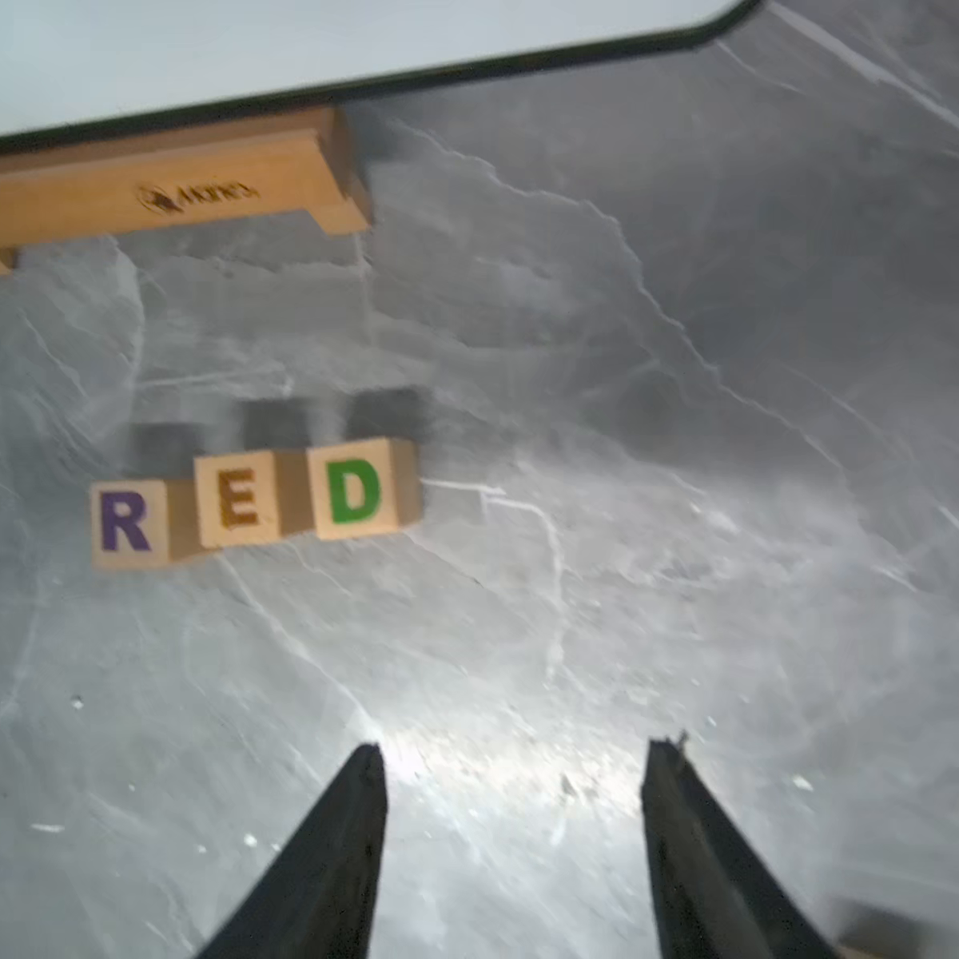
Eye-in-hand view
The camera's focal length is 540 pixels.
the light-wood letter block @ column 364, row 477 L/R of the fingertips: left
the wooden stand @ column 268, row 165 left/right of gripper: left
fingers to the light-wood letter block @ column 364, row 477 forward along the tool axis: 4 inches
EE-frame vertical error the wooden stand @ column 268, row 165: 4 inches up
remaining stroke from the jaw tips to the wooden stand @ column 268, row 165: 4 inches
